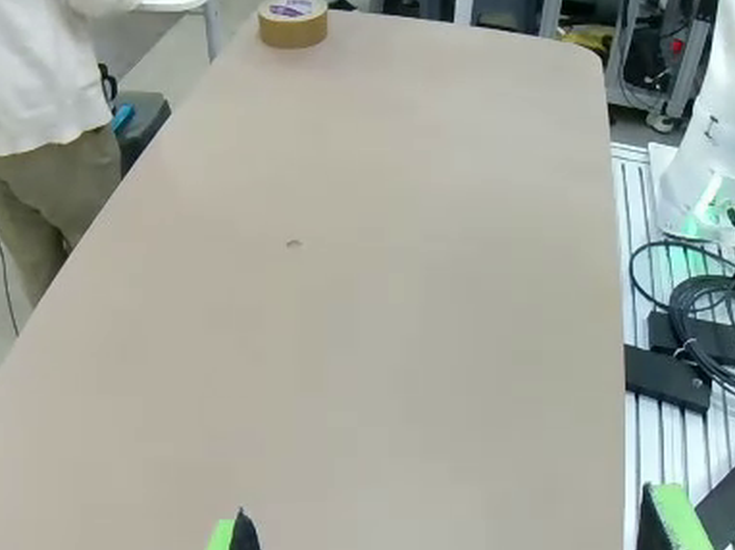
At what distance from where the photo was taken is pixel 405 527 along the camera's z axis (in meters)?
0.530

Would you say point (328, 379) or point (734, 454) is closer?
point (328, 379)

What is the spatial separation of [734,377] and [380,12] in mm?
2436

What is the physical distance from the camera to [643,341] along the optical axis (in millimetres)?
852

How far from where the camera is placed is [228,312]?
682 millimetres

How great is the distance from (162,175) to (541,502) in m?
0.579

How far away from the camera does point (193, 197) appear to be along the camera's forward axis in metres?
0.803

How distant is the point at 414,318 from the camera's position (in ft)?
2.236

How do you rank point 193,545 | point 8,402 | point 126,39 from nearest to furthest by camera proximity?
point 193,545 < point 8,402 < point 126,39

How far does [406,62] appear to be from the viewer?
1035 mm

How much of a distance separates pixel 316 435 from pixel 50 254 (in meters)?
1.105

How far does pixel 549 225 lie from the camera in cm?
78.3

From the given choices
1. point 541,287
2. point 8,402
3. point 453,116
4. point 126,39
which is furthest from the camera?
point 126,39

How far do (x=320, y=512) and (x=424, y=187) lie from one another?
42.4 cm

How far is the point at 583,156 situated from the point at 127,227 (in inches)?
22.76

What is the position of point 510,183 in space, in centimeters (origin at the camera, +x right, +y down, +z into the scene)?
(17.4, -11.2, 83.3)

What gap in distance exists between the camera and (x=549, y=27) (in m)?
2.300

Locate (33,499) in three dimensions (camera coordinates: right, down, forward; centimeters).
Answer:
(-28.9, 18.9, 53.2)

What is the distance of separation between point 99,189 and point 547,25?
170.2cm

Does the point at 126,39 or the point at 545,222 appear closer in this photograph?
the point at 545,222

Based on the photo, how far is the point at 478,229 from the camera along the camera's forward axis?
0.773 m

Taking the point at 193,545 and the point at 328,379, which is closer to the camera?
the point at 193,545

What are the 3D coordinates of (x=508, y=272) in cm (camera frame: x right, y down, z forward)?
(15.0, -0.4, 72.9)
